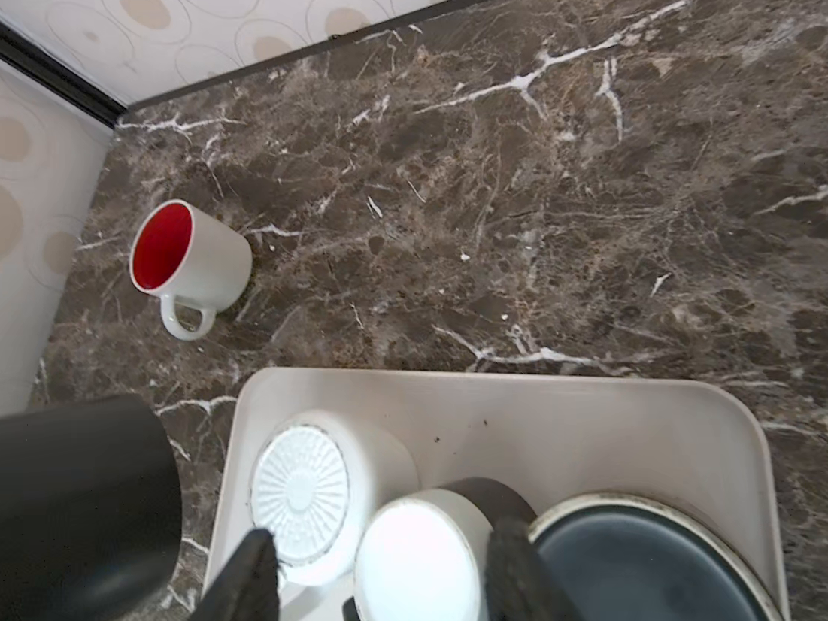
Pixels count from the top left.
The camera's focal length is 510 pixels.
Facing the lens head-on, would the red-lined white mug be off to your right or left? right
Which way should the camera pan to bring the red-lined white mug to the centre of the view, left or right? left
